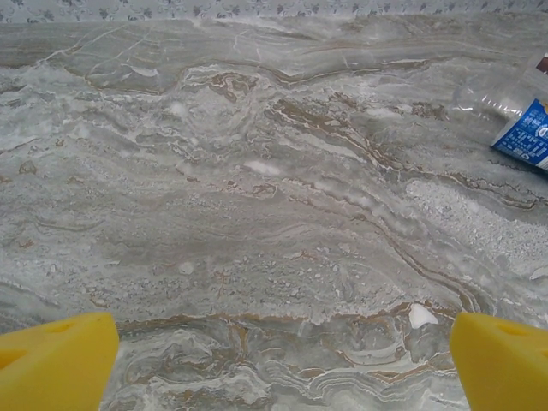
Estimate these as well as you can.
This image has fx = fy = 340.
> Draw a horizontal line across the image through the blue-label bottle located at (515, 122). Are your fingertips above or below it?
The fingertips appear below the blue-label bottle located at (515, 122) in the image.
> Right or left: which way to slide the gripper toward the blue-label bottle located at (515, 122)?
Pretty sure it's right.
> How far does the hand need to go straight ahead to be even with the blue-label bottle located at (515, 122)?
Estimated 24.5 cm.
